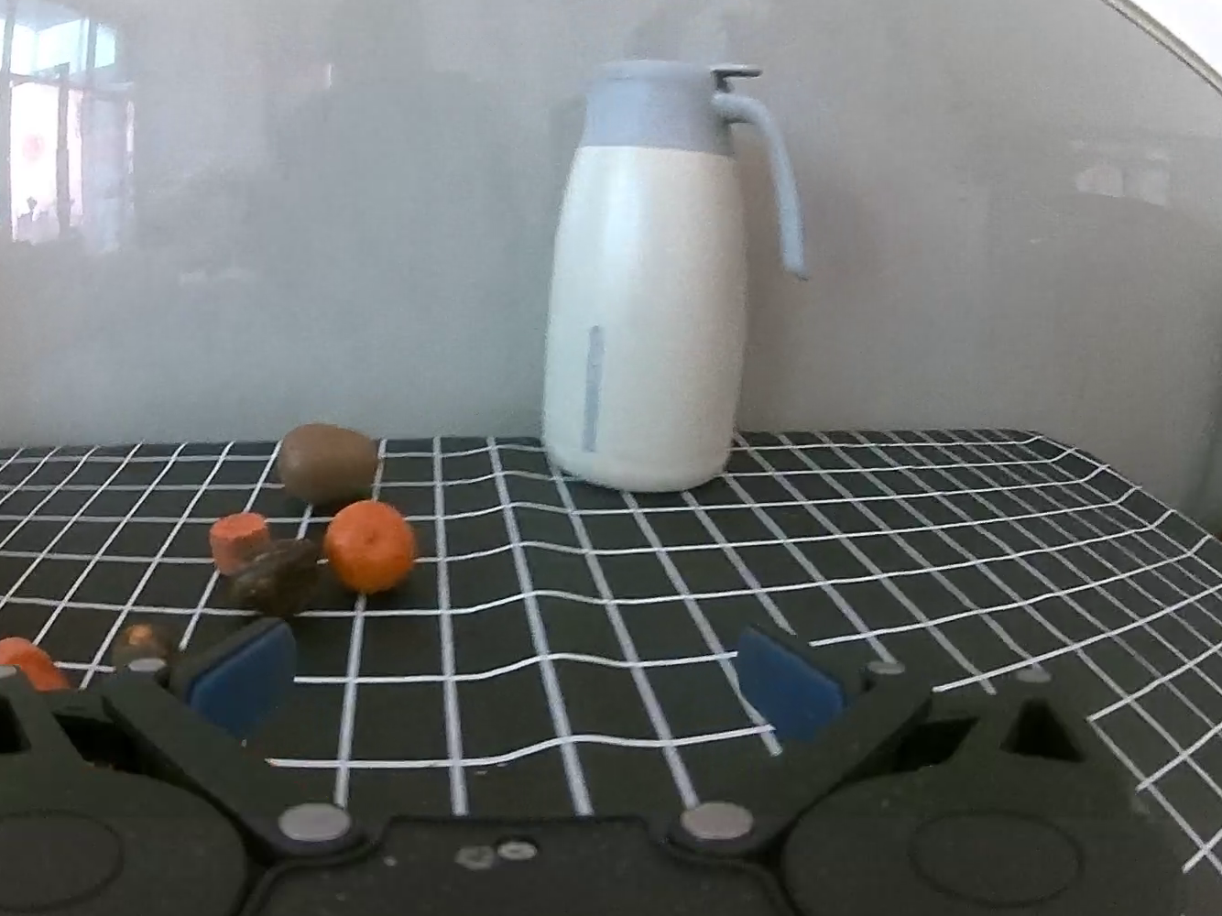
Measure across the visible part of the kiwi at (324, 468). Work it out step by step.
Actual size ≈ 5.9 cm
Opposite edges: (277, 461), (376, 476)
Size in the image = √((376 - 277)² + (476 - 461)²) = 100 px
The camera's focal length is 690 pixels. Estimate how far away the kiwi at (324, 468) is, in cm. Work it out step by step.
Depth = focal length · actual size / size in the image = 690 · 5.9 / 100 = 40.7 cm
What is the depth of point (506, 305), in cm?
50.0
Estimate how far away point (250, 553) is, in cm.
31.7
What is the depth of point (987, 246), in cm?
51.3
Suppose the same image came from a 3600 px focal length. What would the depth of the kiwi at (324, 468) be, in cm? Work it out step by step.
Depth = focal length · actual size / size in the image = 3600 · 5.9 / 100 = 212.4 cm
